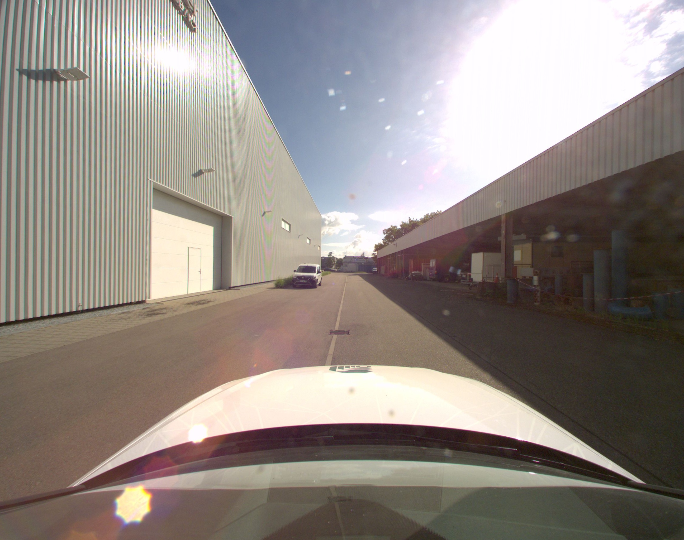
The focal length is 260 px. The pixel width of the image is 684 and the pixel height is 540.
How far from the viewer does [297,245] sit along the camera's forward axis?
116ft

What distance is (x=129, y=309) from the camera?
313 inches

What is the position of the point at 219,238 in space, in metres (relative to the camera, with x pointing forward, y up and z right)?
(15.39, 1.80, -7.66)

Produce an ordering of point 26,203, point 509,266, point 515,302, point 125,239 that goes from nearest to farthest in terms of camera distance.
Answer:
1. point 26,203
2. point 125,239
3. point 515,302
4. point 509,266

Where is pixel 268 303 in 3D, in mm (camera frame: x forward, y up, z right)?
(10688, -1428, -3275)

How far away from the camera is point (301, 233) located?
38.1 meters

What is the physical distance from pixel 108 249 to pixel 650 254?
22.6m

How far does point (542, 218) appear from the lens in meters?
18.5

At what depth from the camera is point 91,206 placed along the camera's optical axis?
7.06m

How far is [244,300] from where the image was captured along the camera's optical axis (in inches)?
440

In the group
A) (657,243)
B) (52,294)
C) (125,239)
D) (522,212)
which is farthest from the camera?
(522,212)

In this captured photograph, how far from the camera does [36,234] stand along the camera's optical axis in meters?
5.85

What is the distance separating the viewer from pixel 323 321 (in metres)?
7.62

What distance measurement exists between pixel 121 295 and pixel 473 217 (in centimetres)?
1628

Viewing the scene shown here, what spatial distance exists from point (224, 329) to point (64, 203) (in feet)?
17.1

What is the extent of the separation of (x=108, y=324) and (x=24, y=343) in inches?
63.9

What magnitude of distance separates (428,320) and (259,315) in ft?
17.0

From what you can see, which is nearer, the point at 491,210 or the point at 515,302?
the point at 515,302

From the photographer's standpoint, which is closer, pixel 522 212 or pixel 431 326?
pixel 431 326

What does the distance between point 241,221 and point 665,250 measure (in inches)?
912

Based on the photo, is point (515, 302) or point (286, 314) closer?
point (286, 314)

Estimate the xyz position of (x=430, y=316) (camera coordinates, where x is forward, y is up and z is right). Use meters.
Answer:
(7.78, -1.43, 2.55)

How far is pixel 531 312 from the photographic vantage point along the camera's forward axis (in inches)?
319
